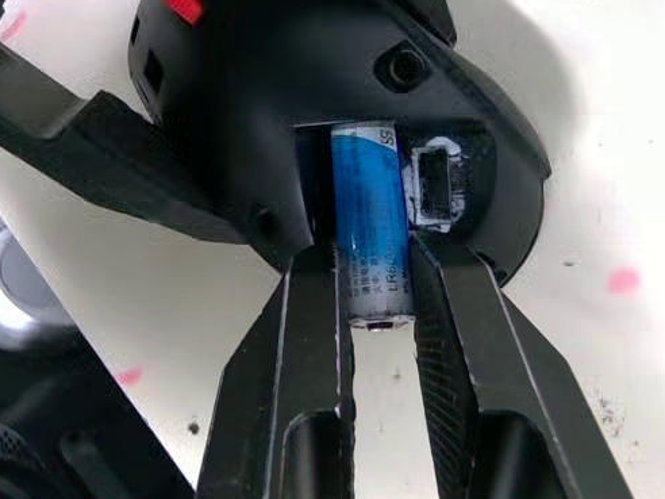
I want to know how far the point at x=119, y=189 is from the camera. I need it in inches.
4
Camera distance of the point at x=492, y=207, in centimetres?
10
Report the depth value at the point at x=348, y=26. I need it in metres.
0.10
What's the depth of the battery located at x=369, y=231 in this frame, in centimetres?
10
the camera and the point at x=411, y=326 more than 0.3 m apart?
no
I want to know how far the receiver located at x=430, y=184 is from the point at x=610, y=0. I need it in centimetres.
5
